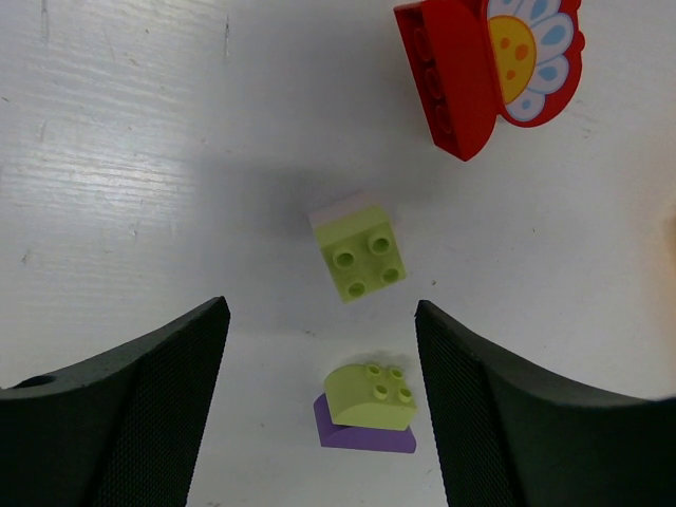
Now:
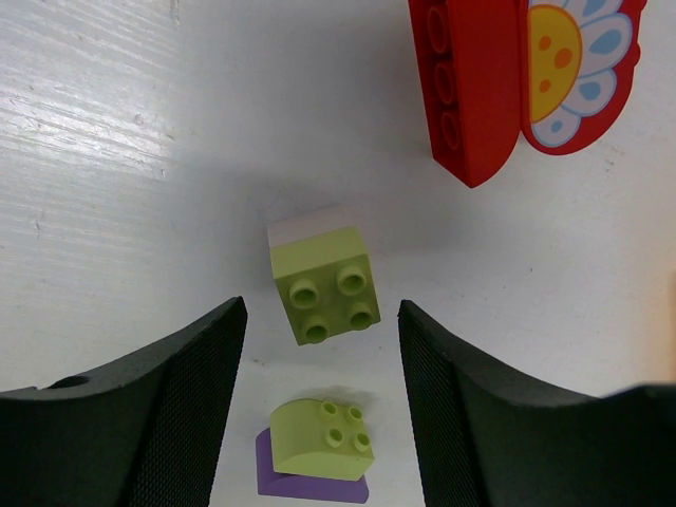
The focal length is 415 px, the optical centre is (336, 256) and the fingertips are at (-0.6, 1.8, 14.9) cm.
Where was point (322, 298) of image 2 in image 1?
[358, 260]
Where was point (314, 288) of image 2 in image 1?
[351, 252]
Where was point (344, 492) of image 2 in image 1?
[394, 442]
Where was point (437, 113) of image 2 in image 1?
[432, 107]
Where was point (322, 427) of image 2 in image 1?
[369, 384]
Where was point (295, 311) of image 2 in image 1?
[338, 271]
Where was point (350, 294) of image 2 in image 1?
[379, 254]
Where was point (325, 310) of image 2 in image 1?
[362, 269]
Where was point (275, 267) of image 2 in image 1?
[318, 241]
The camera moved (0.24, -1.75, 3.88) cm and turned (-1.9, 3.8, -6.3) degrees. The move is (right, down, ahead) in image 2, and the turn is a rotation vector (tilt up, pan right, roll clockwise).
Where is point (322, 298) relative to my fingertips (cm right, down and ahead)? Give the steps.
Match in image 1: (358, 260)
Lens distortion: small
Corrected for the turn = (358, 260) rotated by (1.9, -3.8, 6.3) degrees = (331, 247)
Disparity in y = 247 - 298 = -51 px
Pixels from centre = 247 - 256 = -9 px
Depth = (focal length · move down - pixels from centre · move ahead) / disparity = (415 · (-1.75) - (-9) · 3.88) / (-51) = (-726.25 - (-34.92)) / (-51) = -691.33 / (-51) = 13.6 cm
Right of the camera = (x - centre x) · depth / focal length = (322 - 336) · 13.6 / 415 = -0.5 cm
Down from the camera = (y - centre y) · depth / focal length = (298 - 256) · 13.6 / 415 = 1.4 cm
Offset = (right, down, depth) - fingertips = (-0.5, 1.4, 13.6) - (-0.6, 1.8, 14.9) = (0.1, -0.4, -1.3) cm
If I closed now, would that point be between the fingertips? maybe
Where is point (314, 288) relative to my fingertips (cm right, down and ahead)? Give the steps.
Match in image 1: (351, 252)
Lens distortion: small
Corrected for the turn = (351, 252) rotated by (1.9, -3.8, 6.3) degrees = (325, 238)
Disparity in y = 238 - 288 = -50 px
Pixels from centre = 238 - 256 = -18 px
Depth = (focal length · move down - pixels from centre · move ahead) / disparity = (415 · (-1.75) - (-18) · 3.88) / (-50) = (-726.25 - (-69.84)) / (-50) = -656.41 / (-50) = 13.1 cm
Right of the camera = (x - centre x) · depth / focal length = (314 - 336) · 13.1 / 415 = -0.7 cm
Down from the camera = (y - centre y) · depth / focal length = (288 - 256) · 13.1 / 415 = 1.0 cm
Offset = (right, down, depth) - fingertips = (-0.7, 1.0, 13.1) - (-0.6, 1.8, 14.9) = (-0.1, -0.8, -1.8) cm
If I closed now, would that point be between the fingertips? no
